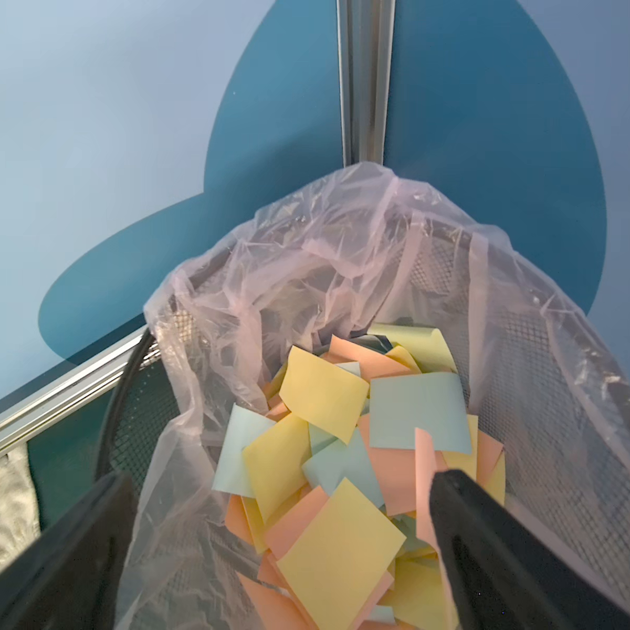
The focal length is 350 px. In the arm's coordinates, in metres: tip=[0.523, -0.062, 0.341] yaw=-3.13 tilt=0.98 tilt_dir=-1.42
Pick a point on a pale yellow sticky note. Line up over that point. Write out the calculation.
Pale yellow sticky note: pixel (333, 567)
Going straight down, the gripper lands at: (334, 512)
Gap right in the picture ≈ -0.002 m
Gap up in the picture ≈ -0.029 m
Picture right, in the arm's axes = (cos(yaw), sin(yaw)) = (cos(-3.13), sin(-3.13)) = (-1.000, -0.012)
Picture up, in the arm's axes = (-sin(yaw), cos(yaw)) = (0.012, -1.000)
Move = gap right × picture right + gap up × picture up = -0.002 × (-1.000, -0.012) + (-0.029) × (0.012, -1.000) = (0.002, 0.029) m
Goal = tip + move = (0.523, -0.062) + (0.002, 0.029) = (0.525, -0.033) m
Length of the move = √(0.002² + 0.029²) = 0.029 m
Lined up before the move (within 0.02 m)? 0.029 ≥ 0.02, so no
